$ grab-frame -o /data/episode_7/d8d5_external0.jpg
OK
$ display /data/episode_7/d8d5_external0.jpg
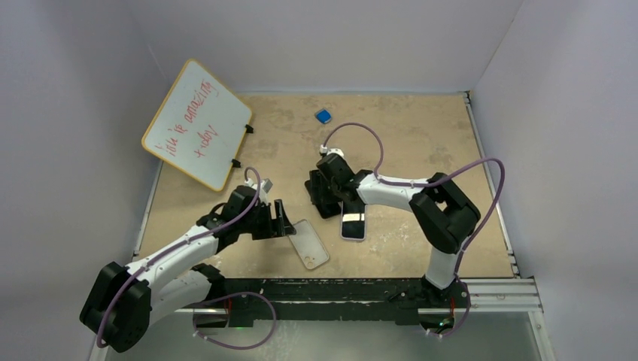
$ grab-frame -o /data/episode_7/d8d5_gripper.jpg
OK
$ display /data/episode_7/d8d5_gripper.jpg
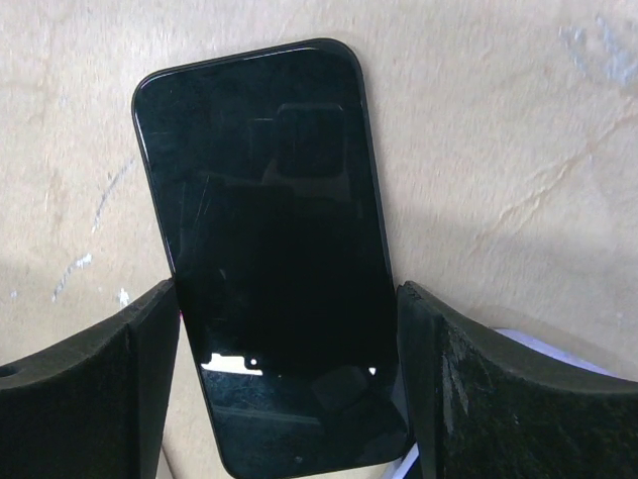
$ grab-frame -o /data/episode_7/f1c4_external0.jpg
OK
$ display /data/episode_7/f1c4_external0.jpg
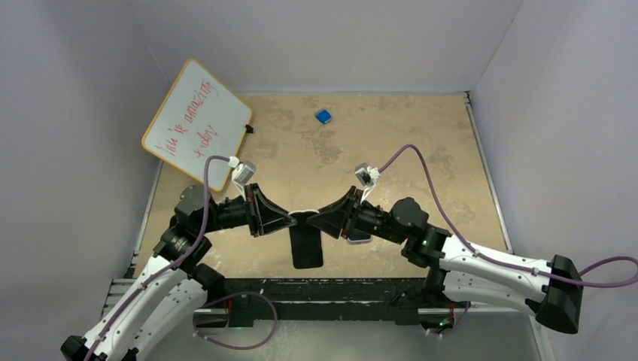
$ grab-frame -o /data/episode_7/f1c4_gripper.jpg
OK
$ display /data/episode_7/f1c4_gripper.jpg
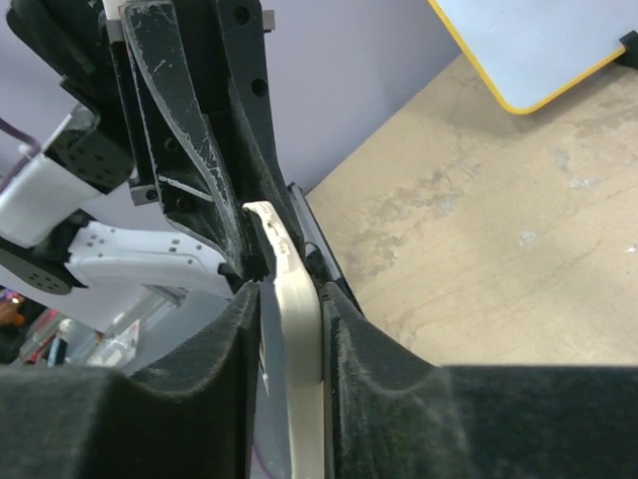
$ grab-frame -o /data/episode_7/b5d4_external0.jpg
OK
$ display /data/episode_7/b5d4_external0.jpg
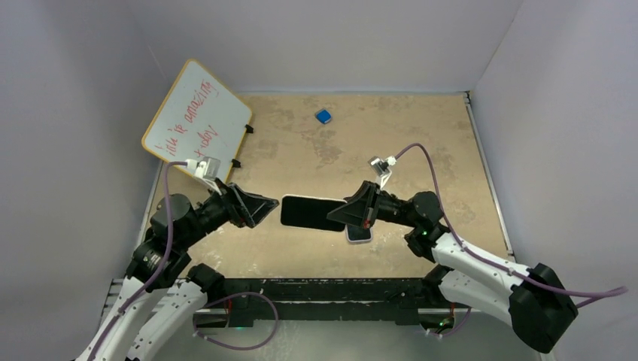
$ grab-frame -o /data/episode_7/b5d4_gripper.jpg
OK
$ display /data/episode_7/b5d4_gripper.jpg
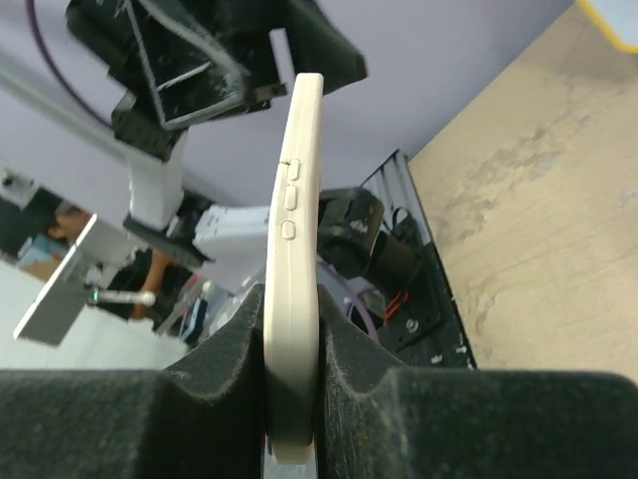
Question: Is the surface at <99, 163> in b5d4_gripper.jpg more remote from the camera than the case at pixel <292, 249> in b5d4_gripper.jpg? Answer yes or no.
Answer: yes

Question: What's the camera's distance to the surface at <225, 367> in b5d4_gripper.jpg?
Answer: I'd estimate 3.0 in.

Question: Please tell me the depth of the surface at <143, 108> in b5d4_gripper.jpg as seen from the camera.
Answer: It's about 14.9 in away.

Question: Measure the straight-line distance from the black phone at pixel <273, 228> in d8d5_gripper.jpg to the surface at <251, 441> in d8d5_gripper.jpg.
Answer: My estimate is 3.3 in.

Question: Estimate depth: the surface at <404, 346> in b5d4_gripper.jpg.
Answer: It's about 19.2 in away.

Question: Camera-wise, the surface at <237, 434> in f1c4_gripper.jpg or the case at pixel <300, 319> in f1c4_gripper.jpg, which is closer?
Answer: The surface at <237, 434> in f1c4_gripper.jpg, I think.

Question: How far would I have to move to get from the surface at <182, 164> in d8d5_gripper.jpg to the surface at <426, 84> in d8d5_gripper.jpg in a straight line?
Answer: Best guess: 3.2 in.

